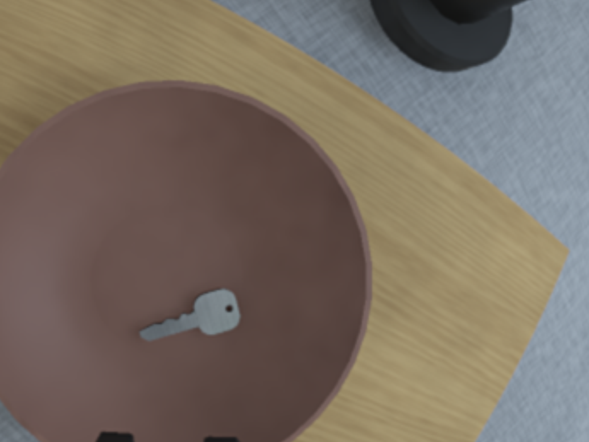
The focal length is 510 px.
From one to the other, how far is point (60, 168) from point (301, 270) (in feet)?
0.40

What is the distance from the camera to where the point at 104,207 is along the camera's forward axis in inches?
8.88

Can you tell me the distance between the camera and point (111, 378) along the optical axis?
22.6 centimetres

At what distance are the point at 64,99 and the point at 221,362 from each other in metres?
0.15

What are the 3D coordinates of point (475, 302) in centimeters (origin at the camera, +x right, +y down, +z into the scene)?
(11.1, 4.7, 29.6)

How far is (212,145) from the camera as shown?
0.23m

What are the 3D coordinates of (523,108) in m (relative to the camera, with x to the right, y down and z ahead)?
(0.148, -0.073, 0.303)

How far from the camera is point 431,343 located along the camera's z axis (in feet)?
0.94

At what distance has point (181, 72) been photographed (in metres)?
0.24

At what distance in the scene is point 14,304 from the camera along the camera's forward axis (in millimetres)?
199

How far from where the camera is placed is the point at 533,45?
0.30 meters

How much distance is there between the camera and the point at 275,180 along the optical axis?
23.5cm

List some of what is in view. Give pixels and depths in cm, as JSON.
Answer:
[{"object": "bowl", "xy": [142, 255], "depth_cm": 23.3}, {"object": "key", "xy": [202, 316], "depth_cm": 23.9}]
